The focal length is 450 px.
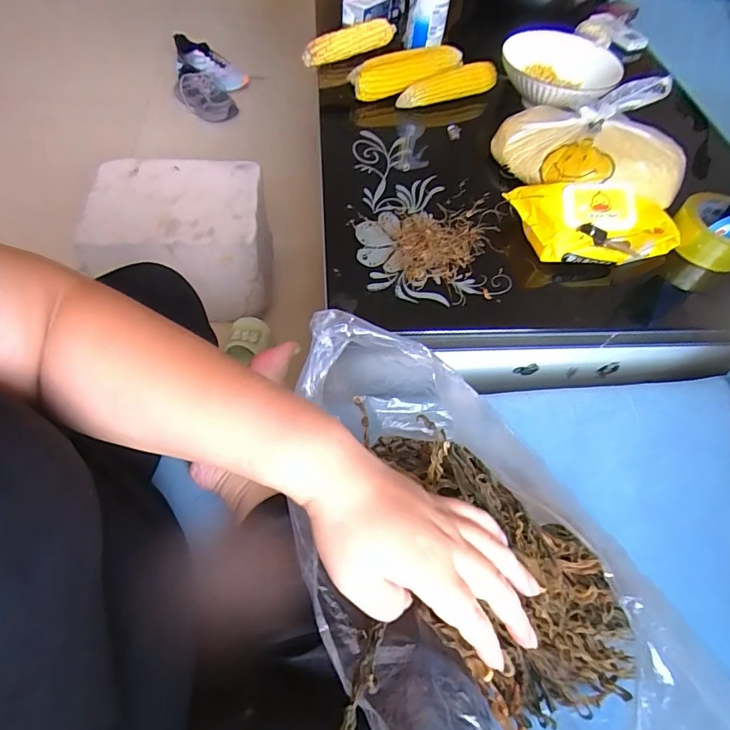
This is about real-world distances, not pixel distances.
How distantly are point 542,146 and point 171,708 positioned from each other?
73.3 centimetres

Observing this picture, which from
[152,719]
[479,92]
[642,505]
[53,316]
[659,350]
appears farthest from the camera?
[479,92]

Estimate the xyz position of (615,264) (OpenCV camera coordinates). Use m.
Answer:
(0.321, -0.129, 0.582)

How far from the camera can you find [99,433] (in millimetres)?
280

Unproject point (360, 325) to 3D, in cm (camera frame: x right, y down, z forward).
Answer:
(-0.3, -2.7, 31.6)

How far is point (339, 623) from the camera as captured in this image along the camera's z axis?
0.29m

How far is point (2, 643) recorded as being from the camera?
0.16 meters

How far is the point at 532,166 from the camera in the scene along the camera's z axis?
2.114 ft

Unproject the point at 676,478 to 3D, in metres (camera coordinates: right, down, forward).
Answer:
(0.339, 0.124, 0.495)

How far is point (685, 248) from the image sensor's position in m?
0.60

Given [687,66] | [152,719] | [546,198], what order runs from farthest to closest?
[687,66] → [546,198] → [152,719]

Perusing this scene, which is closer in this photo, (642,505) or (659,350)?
(642,505)

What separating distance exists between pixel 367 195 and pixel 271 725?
1.895ft

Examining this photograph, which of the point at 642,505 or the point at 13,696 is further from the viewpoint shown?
the point at 642,505

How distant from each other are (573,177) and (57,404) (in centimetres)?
63.5

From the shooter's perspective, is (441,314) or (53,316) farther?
(441,314)

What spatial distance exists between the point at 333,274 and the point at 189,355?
0.29 meters

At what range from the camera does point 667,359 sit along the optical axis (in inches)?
26.21

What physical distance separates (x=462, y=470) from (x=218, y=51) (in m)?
1.79

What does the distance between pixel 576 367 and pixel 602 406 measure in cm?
13.3

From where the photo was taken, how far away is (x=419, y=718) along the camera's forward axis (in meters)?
0.25

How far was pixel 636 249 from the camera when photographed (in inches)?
22.79

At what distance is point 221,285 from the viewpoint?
94.7 cm
